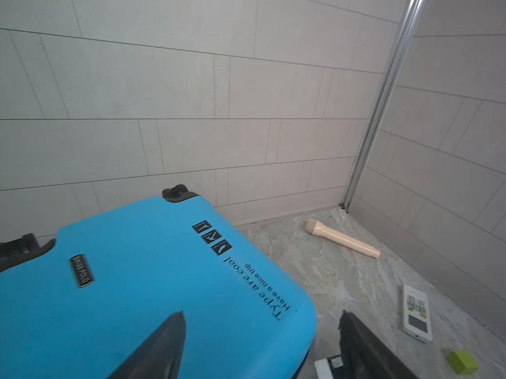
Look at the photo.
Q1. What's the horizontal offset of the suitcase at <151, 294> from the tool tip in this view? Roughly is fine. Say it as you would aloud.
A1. Left one hundred twenty-seven millimetres.

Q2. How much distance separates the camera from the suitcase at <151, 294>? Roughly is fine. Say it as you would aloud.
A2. Two hundred forty-five millimetres.

